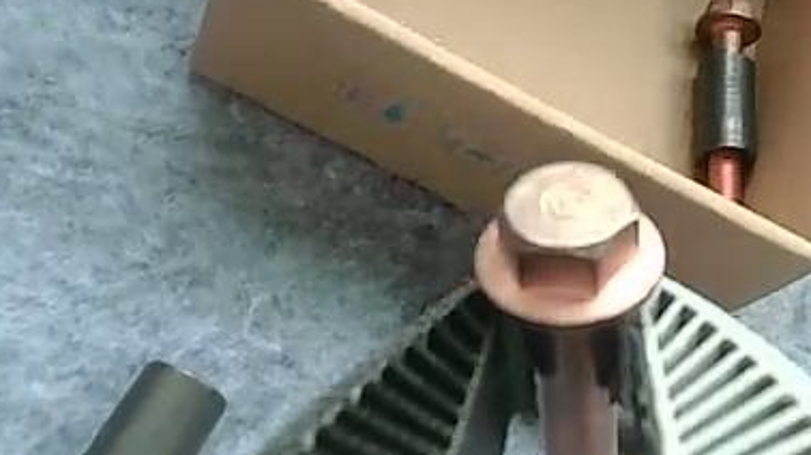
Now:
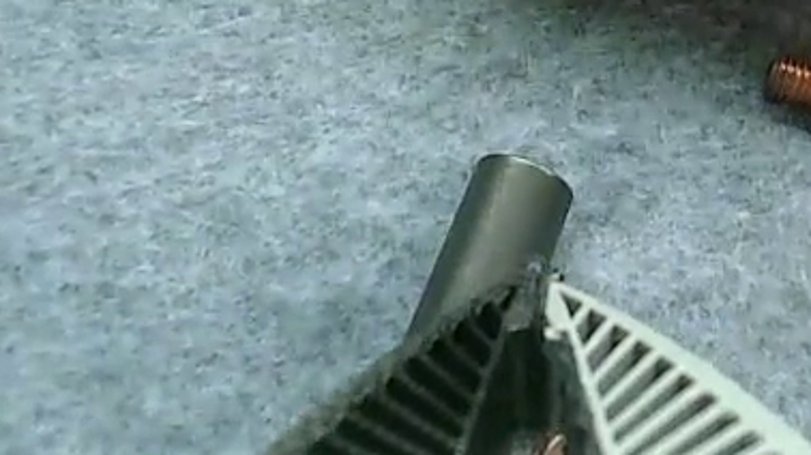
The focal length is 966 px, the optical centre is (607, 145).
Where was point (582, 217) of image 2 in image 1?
[233, 421]
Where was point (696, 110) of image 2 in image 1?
[356, 336]
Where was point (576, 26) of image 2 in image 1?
[268, 245]
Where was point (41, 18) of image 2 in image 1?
out of view
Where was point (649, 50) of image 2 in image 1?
[327, 276]
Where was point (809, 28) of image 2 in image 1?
[469, 276]
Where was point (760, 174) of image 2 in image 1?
hidden
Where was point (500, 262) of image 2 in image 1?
out of view
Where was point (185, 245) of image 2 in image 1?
out of view
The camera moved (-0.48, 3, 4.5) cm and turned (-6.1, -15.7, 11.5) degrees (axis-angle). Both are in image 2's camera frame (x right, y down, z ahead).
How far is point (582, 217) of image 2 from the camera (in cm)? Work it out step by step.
Match in image 1: (233, 421)
Lens distortion: small
Without the rotation = (233, 421) rotated by (6.1, 15.7, -11.5) degrees = (565, 338)
Parallax in y = 338 - 217 = 121 px
Pixels from centre = 338 - 145 = 193 px
Depth = (focal length * move down - pixels from centre * move ahead) / parallax = (966 * 3 - 193 * 4.5) / 121 = (2898 - 868.5) / 121 = 2029.5 / 121 = 16.8 cm
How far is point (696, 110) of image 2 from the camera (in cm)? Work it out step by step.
Match in image 1: (356, 336)
Lens distortion: small
Without the rotation = (356, 336) rotated by (6.1, 15.7, -11.5) degrees = (657, 245)
Parallax in y = 245 - 110 = 135 px
Pixels from centre = 245 - 145 = 100 px
Depth = (focal length * move down - pixels from centre * move ahead) / parallax = (966 * 3 - 100 * 4.5) / 135 = (2898 - 450) / 135 = 2448 / 135 = 18.1 cm
